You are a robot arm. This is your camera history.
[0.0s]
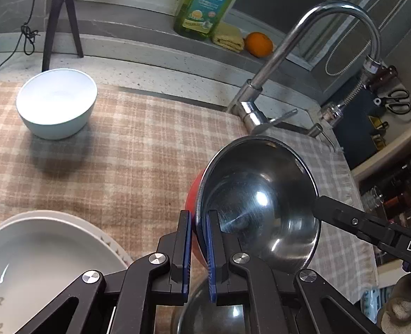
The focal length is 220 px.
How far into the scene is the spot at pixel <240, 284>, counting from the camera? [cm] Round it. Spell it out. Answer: seven centimetres
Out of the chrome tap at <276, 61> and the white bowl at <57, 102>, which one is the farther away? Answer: the chrome tap
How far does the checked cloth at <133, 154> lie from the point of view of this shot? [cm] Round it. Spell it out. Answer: twenty-eight centimetres
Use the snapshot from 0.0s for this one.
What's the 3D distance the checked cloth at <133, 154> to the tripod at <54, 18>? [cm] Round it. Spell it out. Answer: twenty-nine centimetres
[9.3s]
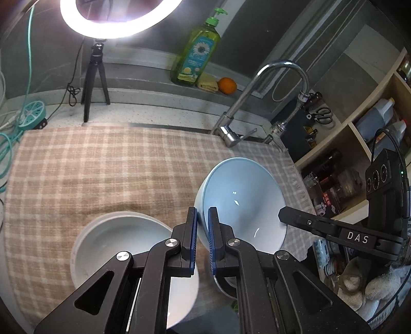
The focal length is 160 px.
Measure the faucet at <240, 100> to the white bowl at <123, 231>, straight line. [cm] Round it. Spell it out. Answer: forty centimetres
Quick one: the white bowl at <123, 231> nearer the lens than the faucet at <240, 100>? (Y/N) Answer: Y
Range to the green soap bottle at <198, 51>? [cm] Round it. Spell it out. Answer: thirty-six centimetres
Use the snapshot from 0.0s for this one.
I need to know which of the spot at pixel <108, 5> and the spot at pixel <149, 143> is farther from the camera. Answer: the spot at pixel <108, 5>
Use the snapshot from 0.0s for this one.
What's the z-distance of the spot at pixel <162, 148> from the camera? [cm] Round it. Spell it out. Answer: thirty-one centimetres
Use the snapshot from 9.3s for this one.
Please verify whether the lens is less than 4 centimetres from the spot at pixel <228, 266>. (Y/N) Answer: N
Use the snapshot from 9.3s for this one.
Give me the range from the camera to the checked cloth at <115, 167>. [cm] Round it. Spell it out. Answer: twenty-eight centimetres
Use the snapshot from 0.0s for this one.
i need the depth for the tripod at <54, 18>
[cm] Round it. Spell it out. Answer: twenty-three centimetres
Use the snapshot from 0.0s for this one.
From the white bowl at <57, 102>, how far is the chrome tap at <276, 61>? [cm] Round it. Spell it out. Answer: thirty-four centimetres
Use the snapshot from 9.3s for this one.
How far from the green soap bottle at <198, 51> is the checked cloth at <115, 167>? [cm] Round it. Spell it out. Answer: thirty-eight centimetres
